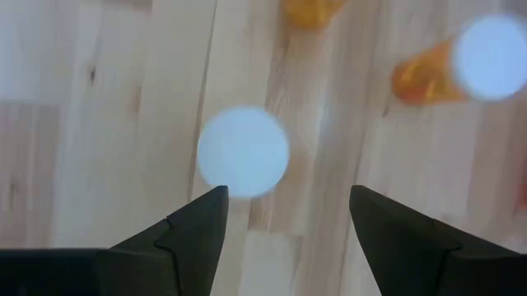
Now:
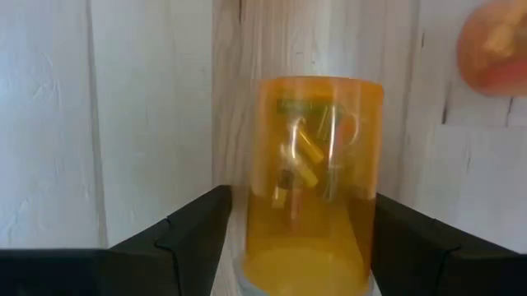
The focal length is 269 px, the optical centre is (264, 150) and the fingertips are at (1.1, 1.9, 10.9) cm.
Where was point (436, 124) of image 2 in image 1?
[378, 118]
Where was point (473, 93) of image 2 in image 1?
[400, 103]
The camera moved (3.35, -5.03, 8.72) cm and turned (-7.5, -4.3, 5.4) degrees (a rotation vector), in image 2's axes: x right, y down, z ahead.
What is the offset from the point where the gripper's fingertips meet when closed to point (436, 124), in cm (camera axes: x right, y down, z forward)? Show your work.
Same point in image 1: (378, 118)
Lens distortion: small
With the camera's turn undone = (378, 118) rotated by (7.5, 4.3, -5.4) degrees = (401, 67)
Parallax in y = 67 − 124 = -57 px
Pixels from centre = 67 − 150 = -83 px
Depth = (focal length × move down − pixels from centre × move ahead) ÷ parallax = (269 × (-5.03) − (-83) × 8.72) ÷ (-57) = (-1353.07 − (-723.76)) ÷ (-57) = -629.31 ÷ (-57) = 11.0 cm
Right of the camera = (x − centre x) × depth ÷ focal length = (436 − 264) × 11.0 ÷ 269 = 7.0 cm
Down from the camera = (y − centre y) × depth ÷ focal length = (124 − 150) × 11.0 ÷ 269 = -1.1 cm
Offset = (right, down, depth) − fingertips = (7.0, -1.1, 11.0) − (1.1, 1.9, 10.9) = (5.9, -3.0, 0.1) cm
Between the fingers? no
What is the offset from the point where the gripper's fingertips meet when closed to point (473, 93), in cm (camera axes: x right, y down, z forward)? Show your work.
Same point in image 1: (400, 103)
Lens distortion: small
With the camera's turn undone = (400, 103) rotated by (7.5, 4.3, -5.4) degrees = (425, 48)
Parallax in x = 425 − 473 = -48 px
Pixels from centre = 425 − 264 = 161 px
Depth = (focal length × move right − pixels from centre × move ahead) ÷ parallax = (269 × 3.35 − 161 × 8.72) ÷ (-48) = (901.15 − 1403.92) ÷ (-48) = -502.77 ÷ (-48) = 10.5 cm
Right of the camera = (x − centre x) × depth ÷ focal length = (473 − 264) × 10.5 ÷ 269 = 8.2 cm
Down from the camera = (y − centre y) × depth ÷ focal length = (93 − 150) × 10.5 ÷ 269 = -2.2 cm
Offset = (right, down, depth) − fingertips = (8.2, -2.2, 10.5) − (1.1, 1.9, 10.9) = (7.1, -4.1, -0.4) cm
Between the fingers? no
